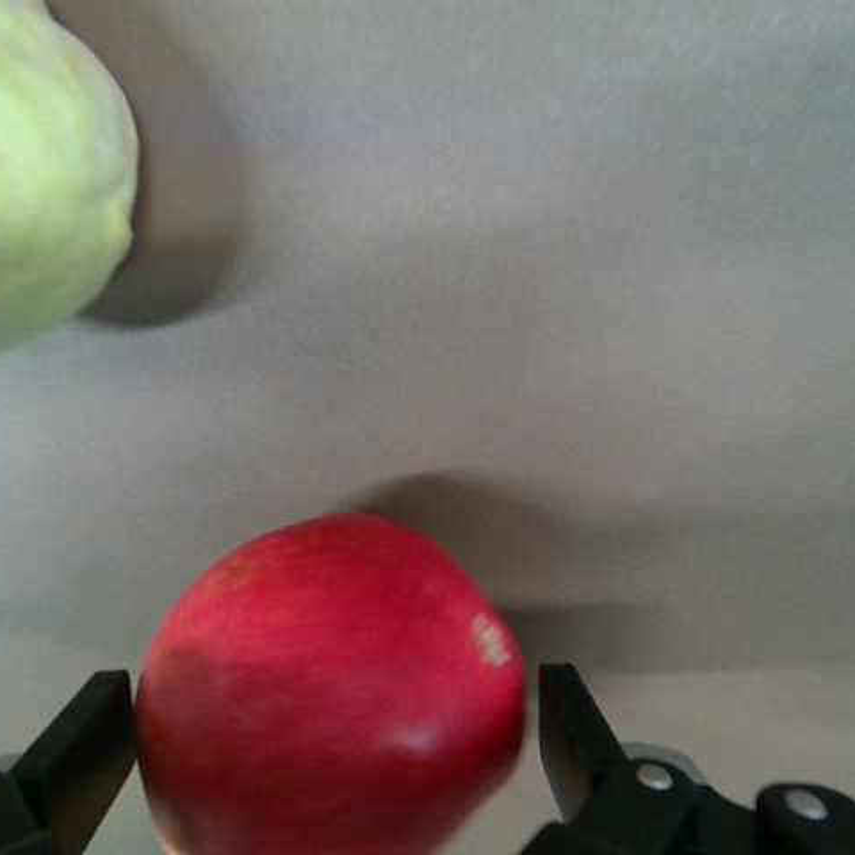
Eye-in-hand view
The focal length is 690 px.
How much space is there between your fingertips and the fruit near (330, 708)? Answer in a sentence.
From the fingertips, the distance to the fruit near (330, 708) comes to 55 millimeters.
